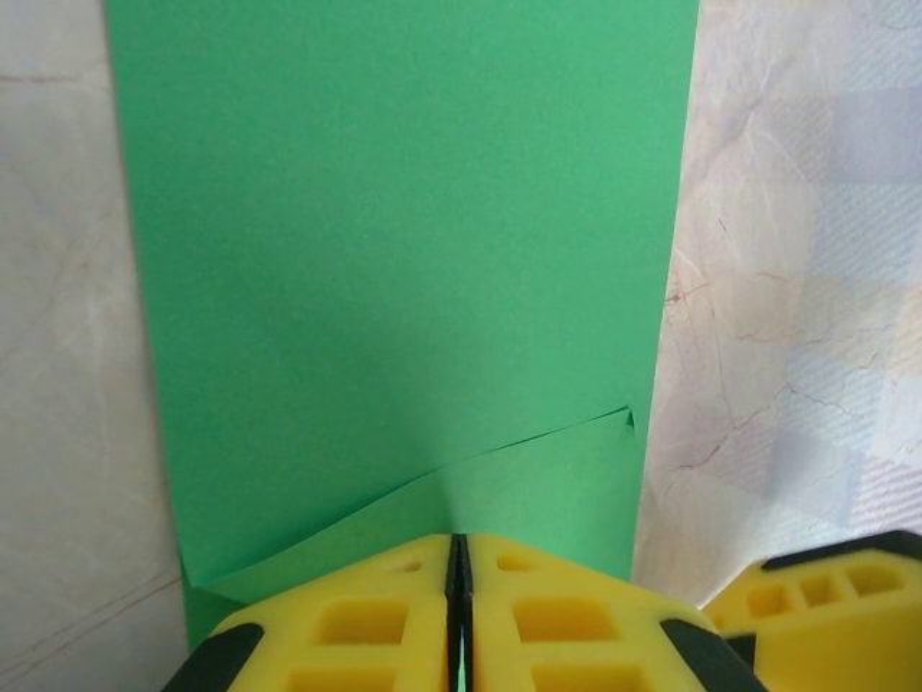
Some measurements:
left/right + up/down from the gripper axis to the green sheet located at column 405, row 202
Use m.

left 0.007 m / up 0.057 m

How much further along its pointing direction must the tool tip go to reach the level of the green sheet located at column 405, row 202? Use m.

about 0.008 m

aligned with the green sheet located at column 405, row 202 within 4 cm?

no

